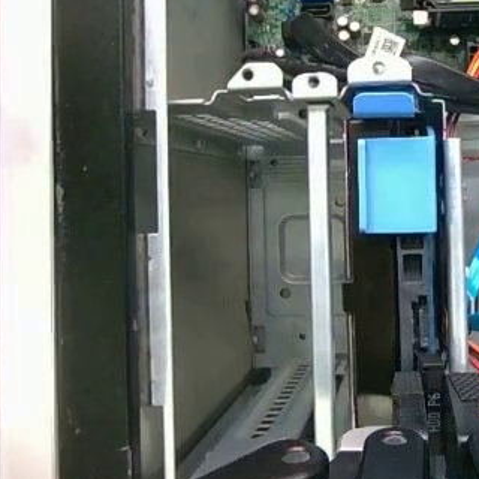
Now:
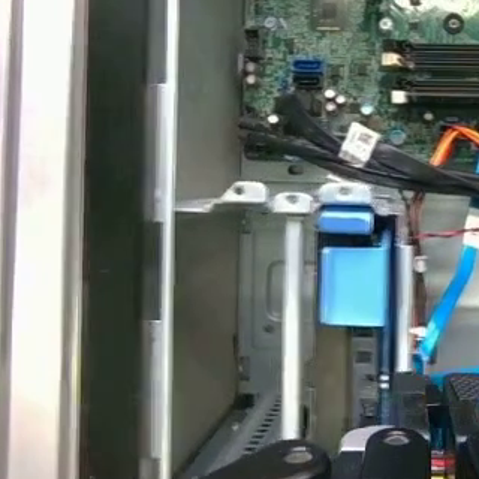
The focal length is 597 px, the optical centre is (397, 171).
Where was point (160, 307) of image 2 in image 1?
[157, 215]
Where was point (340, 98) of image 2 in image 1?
[354, 25]
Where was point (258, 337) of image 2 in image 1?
[273, 303]
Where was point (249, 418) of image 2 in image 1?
[264, 393]
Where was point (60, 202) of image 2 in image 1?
[47, 165]
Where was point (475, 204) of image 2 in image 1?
out of view
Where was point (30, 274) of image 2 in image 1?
[16, 247]
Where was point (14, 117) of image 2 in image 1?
out of view
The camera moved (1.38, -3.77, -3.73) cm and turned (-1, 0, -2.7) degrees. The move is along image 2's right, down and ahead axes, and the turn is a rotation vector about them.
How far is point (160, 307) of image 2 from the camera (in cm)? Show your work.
In image 1: (157, 215)
Lens distortion: small
Corrected for the turn = (157, 215) rotated by (1, 0, 2.7) degrees = (156, 193)
Shift in y = 193 − 307 = -114 px
Pixels from centre = 193 − 171 = 22 px
Depth = (focal length × move down − pixels from centre × move ahead) / shift = (597 × (-3.77) − 22 × (-3.73)) / (-114) = (-2250.69 − (-82.06)) / (-114) = -2168.63 / (-114) = 19.0 cm
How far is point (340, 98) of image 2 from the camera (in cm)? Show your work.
In image 1: (354, 25)
Lens distortion: small
Corrected for the turn = (354, 25) rotated by (1, 0, 2.7) degrees = (361, 12)
Shift in y = 12 − 98 = -86 px
Pixels from centre = 12 − 171 = -159 px
Depth = (focal length × move down − pixels from centre × move ahead) / shift = (597 × (-3.77) − (-159) × (-3.73)) / (-86) = (-2250.69 − 593.07) / (-86) = -2843.76 / (-86) = 33.1 cm
